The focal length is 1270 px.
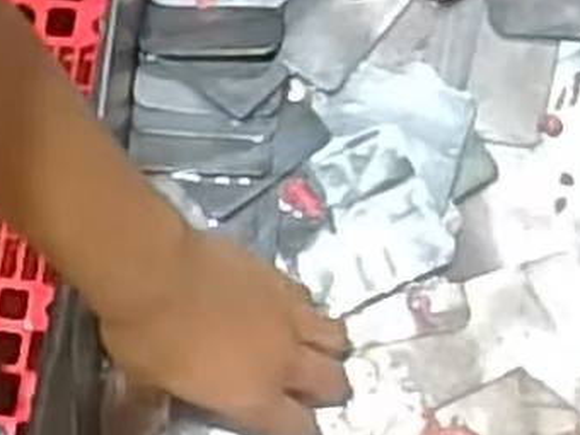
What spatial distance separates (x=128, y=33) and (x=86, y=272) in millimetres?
242

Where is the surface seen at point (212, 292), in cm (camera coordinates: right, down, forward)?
(-3.4, 3.3, 56.5)

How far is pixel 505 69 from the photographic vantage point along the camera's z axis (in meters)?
0.715

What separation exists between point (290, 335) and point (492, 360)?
12.1 cm

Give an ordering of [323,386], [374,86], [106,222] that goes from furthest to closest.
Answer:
[374,86]
[323,386]
[106,222]

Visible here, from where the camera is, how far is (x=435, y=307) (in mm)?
673

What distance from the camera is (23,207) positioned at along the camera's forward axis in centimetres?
49.1

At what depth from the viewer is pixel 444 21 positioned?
72.4 cm

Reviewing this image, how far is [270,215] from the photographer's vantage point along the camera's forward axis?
69.0 centimetres

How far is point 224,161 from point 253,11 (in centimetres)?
9.2

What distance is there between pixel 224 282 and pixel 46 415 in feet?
0.563

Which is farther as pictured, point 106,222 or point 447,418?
point 447,418

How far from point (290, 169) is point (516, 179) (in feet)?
0.402

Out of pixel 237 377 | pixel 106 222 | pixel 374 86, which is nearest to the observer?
pixel 106 222

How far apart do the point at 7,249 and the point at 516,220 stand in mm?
759

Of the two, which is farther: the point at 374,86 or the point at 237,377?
the point at 374,86

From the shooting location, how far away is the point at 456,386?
664mm

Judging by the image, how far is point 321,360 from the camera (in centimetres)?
63.8

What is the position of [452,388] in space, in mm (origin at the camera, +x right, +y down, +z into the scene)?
(86, 90, 664)

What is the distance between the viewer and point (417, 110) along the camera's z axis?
27.80 inches

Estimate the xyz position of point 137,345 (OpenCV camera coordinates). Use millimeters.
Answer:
(-69, 58, 576)

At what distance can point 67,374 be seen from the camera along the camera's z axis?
0.685 meters

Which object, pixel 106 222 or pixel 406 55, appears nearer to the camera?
pixel 106 222
